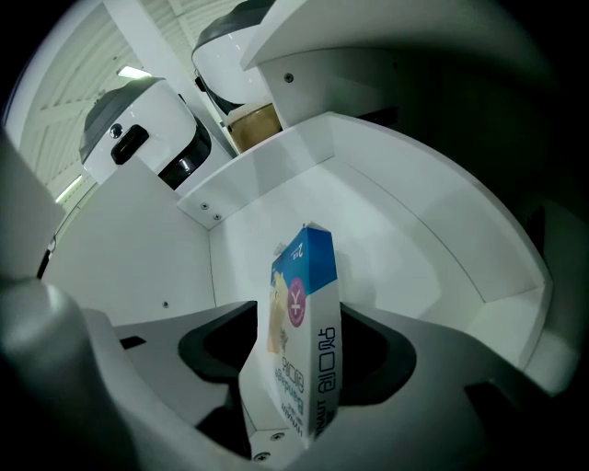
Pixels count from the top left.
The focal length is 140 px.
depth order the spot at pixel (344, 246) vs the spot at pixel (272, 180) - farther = the spot at pixel (272, 180)
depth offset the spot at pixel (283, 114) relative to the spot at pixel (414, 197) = 5 cm
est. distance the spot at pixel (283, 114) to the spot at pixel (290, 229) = 18 cm
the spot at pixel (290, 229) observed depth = 19 cm
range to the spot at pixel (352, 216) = 17 cm
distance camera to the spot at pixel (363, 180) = 19 cm
